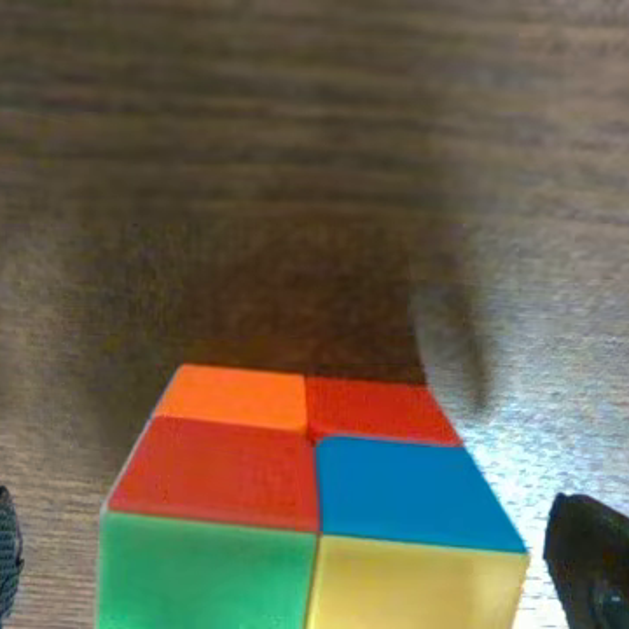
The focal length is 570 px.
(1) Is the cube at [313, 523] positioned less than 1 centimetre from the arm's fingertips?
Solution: no
